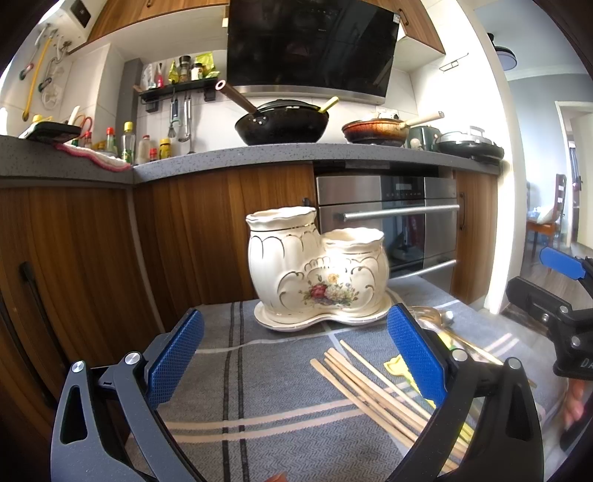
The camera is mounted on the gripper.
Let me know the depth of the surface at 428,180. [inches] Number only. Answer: 26.2
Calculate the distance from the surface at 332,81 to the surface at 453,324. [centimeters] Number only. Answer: 120.3
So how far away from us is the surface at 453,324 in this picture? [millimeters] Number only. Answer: 237
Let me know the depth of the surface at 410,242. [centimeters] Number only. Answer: 69.2
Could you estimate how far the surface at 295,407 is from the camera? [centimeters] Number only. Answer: 16.4
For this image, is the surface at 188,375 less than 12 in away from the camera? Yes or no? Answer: yes
